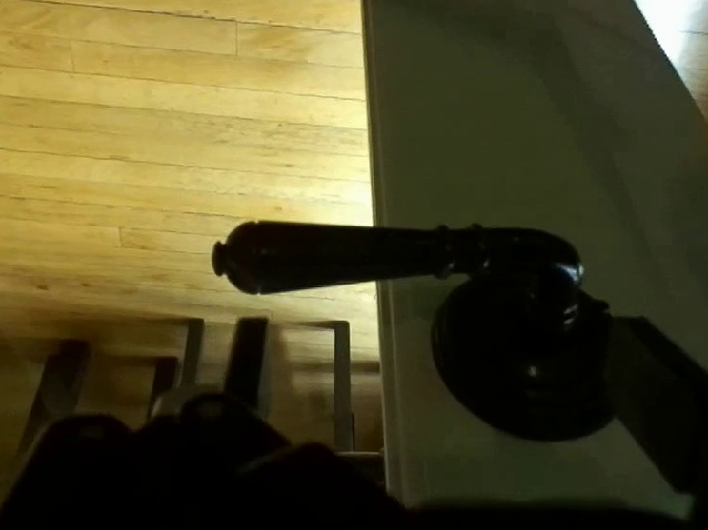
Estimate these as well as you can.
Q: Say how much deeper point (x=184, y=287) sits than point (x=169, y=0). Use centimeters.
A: 58.5 centimetres
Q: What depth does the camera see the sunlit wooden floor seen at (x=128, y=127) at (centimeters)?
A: 138.7 centimetres
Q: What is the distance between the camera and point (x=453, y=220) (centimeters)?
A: 33.8 centimetres
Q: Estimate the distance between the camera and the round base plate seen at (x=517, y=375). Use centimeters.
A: 25.6 centimetres
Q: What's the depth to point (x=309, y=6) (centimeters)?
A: 119.5 centimetres
